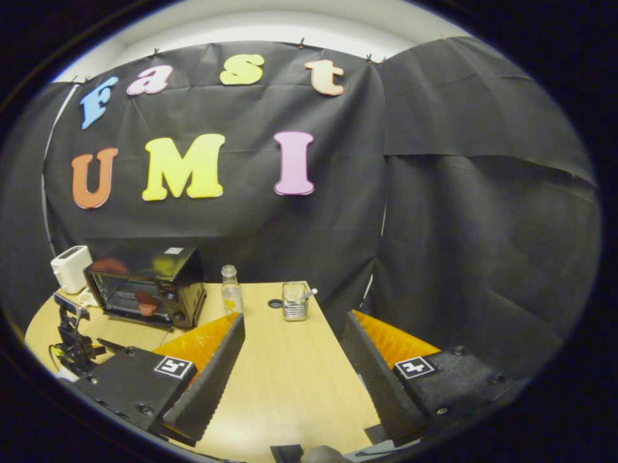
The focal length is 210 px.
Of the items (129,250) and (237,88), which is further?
(237,88)

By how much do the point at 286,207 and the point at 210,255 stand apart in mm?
392

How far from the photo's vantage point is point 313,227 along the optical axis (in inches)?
34.91

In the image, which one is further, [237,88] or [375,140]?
[375,140]

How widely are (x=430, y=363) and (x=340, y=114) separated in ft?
3.263

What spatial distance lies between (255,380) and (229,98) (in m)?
1.102

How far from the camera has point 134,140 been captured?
0.541 meters

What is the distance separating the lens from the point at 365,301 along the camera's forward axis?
1.041m

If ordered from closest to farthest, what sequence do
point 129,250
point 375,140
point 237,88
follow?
1. point 129,250
2. point 237,88
3. point 375,140

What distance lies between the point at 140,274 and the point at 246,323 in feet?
1.118

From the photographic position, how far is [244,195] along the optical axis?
780 millimetres

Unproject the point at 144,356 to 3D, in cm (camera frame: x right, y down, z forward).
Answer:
(-7.4, 6.5, 5.4)

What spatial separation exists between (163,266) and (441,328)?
93.7 cm

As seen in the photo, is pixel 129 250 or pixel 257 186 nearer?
pixel 129 250

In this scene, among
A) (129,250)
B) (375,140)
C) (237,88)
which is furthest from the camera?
(375,140)

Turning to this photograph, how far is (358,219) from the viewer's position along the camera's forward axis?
3.050 feet

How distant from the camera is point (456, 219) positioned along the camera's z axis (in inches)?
22.13

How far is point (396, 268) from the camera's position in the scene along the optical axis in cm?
84.0

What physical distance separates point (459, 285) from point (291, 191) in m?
0.750

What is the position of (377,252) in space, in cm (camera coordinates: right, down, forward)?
(34.1, 11.5, 97.9)

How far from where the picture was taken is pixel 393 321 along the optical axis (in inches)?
32.08

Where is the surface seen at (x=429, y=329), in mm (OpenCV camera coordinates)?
(475, 420, 614)

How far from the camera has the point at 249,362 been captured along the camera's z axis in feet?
1.246
